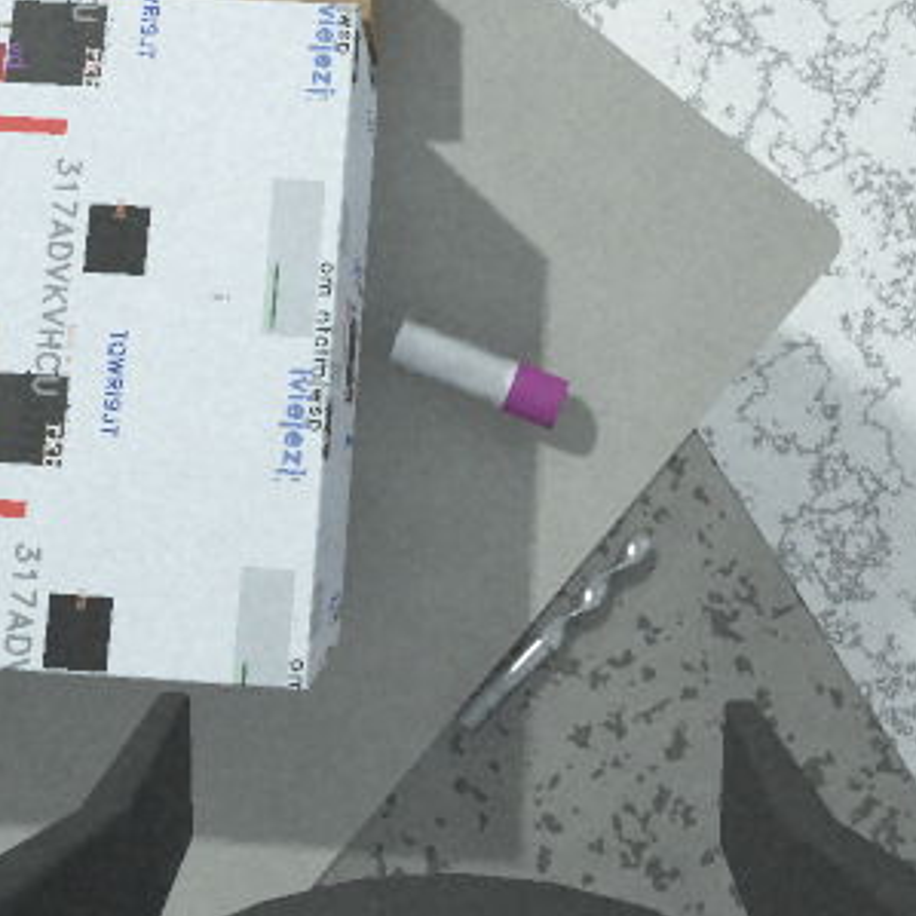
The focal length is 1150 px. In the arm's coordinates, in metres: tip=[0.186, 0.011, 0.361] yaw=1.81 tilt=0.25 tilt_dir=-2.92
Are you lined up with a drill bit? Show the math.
Drill bit: pixel (546, 638)
Spot straight below the gripper: (454, 561)
Offset right in the picture: about 0.036 m
Offset up in the picture: about -0.029 m
Picture right, in the arm's axes = (cos(yaw), sin(yaw)) = (cos(1.81), sin(1.81)) = (-0.237, 0.972)
Picture up, in the arm's axes = (-sin(yaw), cos(yaw)) = (-0.972, -0.237)
Move = offset right * picture right + offset up * picture up = 0.036 * (-0.237, 0.972) + (-0.029) * (-0.972, -0.237) = (0.020, 0.042) m
Target = tip + move = (0.186, 0.011) + (0.020, 0.042) = (0.206, 0.053) m
Length of the move = sqrt(0.020^2 + 0.042^2) = 0.047 m
Lined up (within 0.02 m)? 0.047 >= 0.02, so no
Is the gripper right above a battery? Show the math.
Battery: pixel (479, 372)
Spot straight below the gripper: (454, 561)
Offset right in the picture: about 0.010 m
Offset up in the picture: about 0.074 m
Picture right, in the arm's axes = (cos(yaw), sin(yaw)) = (cos(1.81), sin(1.81)) = (-0.237, 0.972)
Picture up, in the arm's axes = (-sin(yaw), cos(yaw)) = (-0.972, -0.237)
Move = offset right * picture right + offset up * picture up = 0.010 * (-0.237, 0.972) + 0.074 * (-0.972, -0.237) = (-0.074, -0.008) m
Target = tip + move = (0.186, 0.011) + (-0.074, -0.008) = (0.112, 0.003) m
Length of the move = sqrt((-0.074)^2 + (-0.008)^2) = 0.074 m
Lined up (within 0.02 m)? 0.074 >= 0.02, so no
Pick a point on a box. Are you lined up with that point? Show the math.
Box: pixel (32, 332)
Spot straight below the gripper: (454, 561)
Offset right in the picture: about -0.138 m
Offset up in the picture: about 0.081 m
Picture right, in the arm's axes = (cos(yaw), sin(yaw)) = (cos(1.81), sin(1.81)) = (-0.237, 0.972)
Picture up, in the arm's axes = (-sin(yaw), cos(yaw)) = (-0.972, -0.237)
Move = offset right * picture right + offset up * picture up = -0.138 * (-0.237, 0.972) + 0.081 * (-0.972, -0.237) = (-0.046, -0.153) m
Target = tip + move = (0.186, 0.011) + (-0.046, -0.153) = (0.140, -0.142) m
Length of the move = sqrt((-0.046)^2 + (-0.153)^2) = 0.160 m
Lined up (within 0.02 m)? 0.160 >= 0.02, so no
